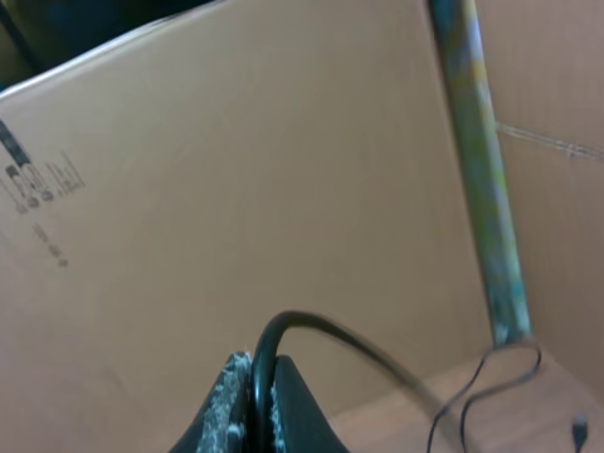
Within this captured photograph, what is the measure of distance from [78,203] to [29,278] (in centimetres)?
15.4

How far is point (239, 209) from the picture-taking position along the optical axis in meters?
0.61

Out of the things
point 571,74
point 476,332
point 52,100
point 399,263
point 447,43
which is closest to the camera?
point 571,74

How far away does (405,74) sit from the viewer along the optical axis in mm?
578

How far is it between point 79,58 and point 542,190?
0.64 m

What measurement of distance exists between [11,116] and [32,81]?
0.06 meters

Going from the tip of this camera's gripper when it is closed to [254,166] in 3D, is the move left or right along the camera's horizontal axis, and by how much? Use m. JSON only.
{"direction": "left", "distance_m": 0.062}

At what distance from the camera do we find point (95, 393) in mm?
699

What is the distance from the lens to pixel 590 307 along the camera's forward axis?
588 millimetres

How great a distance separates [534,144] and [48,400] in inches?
34.37

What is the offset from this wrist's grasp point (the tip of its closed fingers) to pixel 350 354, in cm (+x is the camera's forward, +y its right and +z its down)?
(67.1, 9.6, 20.2)

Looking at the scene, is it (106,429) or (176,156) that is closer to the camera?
(176,156)

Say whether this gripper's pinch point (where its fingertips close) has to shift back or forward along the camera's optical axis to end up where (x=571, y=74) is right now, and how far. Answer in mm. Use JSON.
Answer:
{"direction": "forward", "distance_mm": 359}

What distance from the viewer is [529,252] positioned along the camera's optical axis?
0.68 m

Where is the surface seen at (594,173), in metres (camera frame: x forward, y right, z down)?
(0.478, 0.324, -0.060)

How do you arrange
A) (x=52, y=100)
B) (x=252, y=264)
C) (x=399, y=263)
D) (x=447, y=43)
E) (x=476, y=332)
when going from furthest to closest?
(x=476, y=332) → (x=399, y=263) → (x=252, y=264) → (x=447, y=43) → (x=52, y=100)

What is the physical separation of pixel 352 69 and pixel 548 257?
0.40m

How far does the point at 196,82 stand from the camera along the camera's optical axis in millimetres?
530

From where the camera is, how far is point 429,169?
643mm

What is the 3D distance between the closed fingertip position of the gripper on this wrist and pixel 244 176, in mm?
517

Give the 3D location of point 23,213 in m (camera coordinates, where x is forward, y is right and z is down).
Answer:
(0.558, -0.404, -0.019)

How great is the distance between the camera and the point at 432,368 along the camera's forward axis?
0.82 meters

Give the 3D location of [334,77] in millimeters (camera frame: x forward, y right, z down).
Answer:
(561, 42, -204)

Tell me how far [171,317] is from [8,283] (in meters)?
0.26

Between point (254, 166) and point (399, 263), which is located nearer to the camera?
point (254, 166)

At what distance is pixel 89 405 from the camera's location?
708mm

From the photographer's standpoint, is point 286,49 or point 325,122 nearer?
point 286,49
